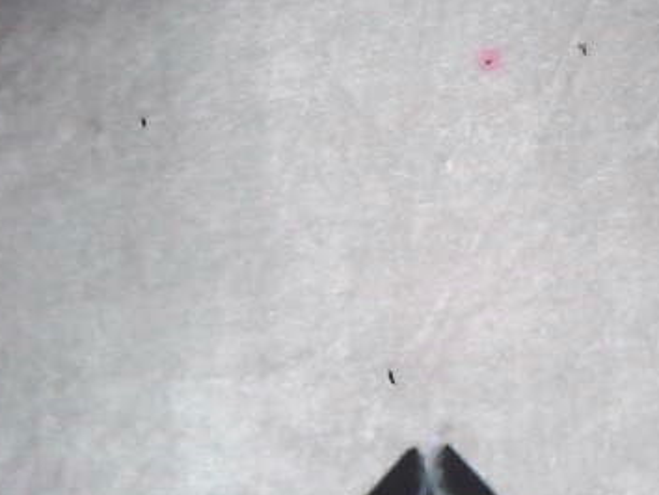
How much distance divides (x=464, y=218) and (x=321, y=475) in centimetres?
11.9

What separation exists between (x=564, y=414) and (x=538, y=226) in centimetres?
7.3

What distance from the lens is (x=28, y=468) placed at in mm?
390

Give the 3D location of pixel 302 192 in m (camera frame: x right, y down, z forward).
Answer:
(-0.011, -0.023, 0.359)

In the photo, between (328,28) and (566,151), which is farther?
(328,28)

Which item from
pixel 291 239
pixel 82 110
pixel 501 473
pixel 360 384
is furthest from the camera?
pixel 82 110

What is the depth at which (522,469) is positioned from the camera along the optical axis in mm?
305

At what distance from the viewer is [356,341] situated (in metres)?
0.339

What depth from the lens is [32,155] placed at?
416 millimetres

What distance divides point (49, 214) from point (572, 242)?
24.0 cm

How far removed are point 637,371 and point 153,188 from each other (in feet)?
0.730

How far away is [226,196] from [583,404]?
0.575 ft

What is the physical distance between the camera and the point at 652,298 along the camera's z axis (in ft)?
0.972

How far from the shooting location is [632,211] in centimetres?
30.4

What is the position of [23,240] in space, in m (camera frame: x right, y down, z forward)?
(-0.140, -0.002, 0.411)

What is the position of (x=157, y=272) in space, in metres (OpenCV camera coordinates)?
(-0.075, 0.011, 0.381)

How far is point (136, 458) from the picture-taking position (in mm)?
370

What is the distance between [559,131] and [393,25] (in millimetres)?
85

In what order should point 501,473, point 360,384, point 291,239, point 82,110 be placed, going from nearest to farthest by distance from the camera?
1. point 501,473
2. point 360,384
3. point 291,239
4. point 82,110

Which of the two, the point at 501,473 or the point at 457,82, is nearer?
the point at 501,473

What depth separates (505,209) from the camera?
12.73 inches

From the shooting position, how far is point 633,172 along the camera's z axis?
30.6 cm
